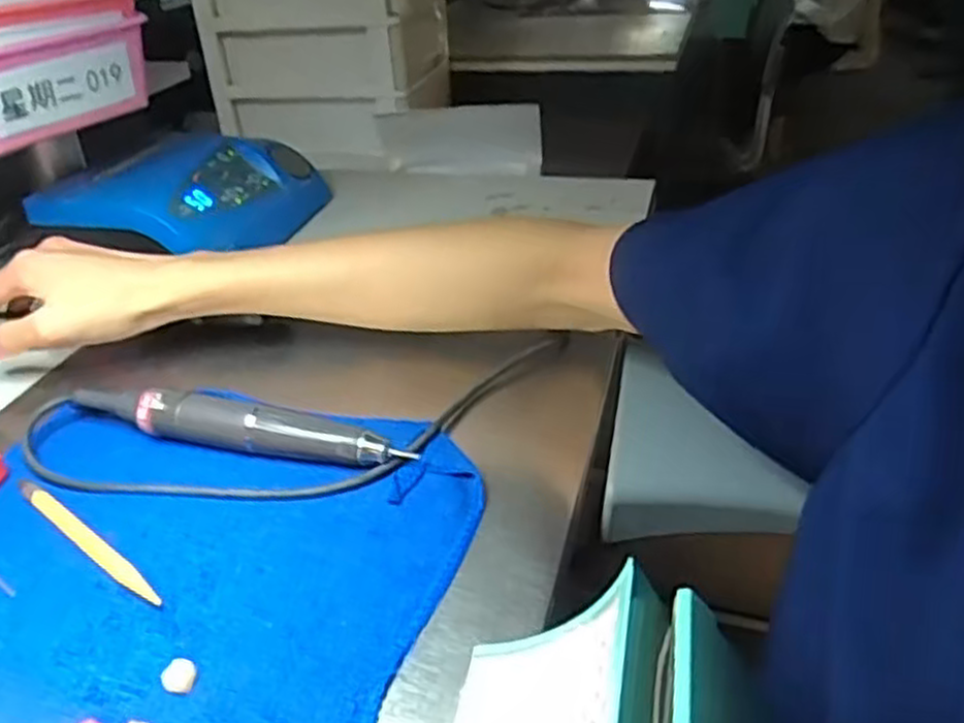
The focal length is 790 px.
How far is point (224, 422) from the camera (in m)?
0.42
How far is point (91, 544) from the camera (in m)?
0.38
